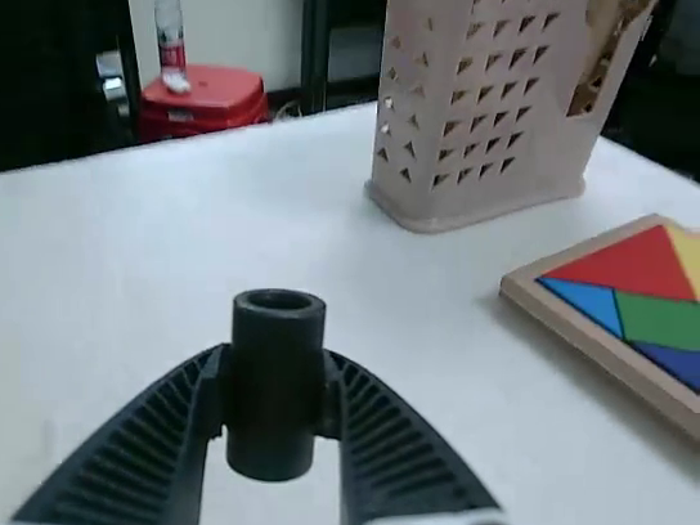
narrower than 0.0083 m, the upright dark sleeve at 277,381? no
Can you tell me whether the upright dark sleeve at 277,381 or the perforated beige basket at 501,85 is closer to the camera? the upright dark sleeve
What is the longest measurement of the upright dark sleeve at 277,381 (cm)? approx. 4.1 cm
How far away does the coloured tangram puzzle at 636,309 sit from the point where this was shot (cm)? approx. 27.1 cm
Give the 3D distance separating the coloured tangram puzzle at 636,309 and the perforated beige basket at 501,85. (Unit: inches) approx. 5.1 in
